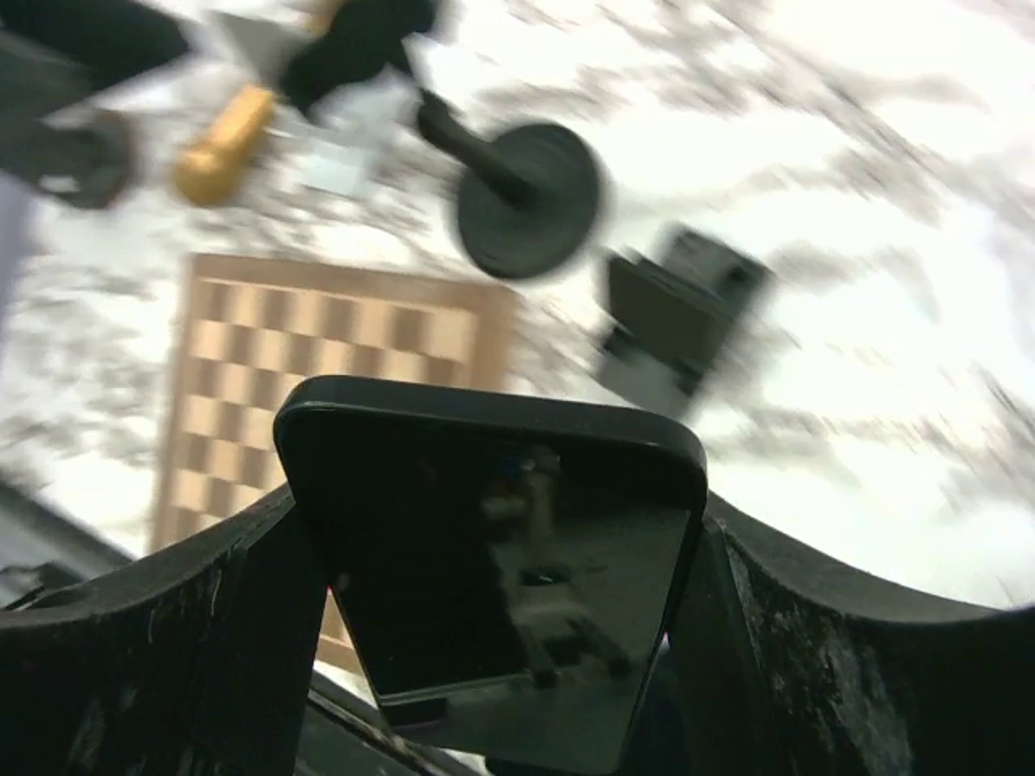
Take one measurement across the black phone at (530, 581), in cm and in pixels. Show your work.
True size: about 6.8 cm
Edge pixels: (326, 558), (678, 599)
Size in the image = sqrt((678 - 326)^2 + (599 - 558)^2) = 354 px
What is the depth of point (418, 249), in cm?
47.8
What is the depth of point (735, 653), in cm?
8.9
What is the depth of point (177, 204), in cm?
56.2
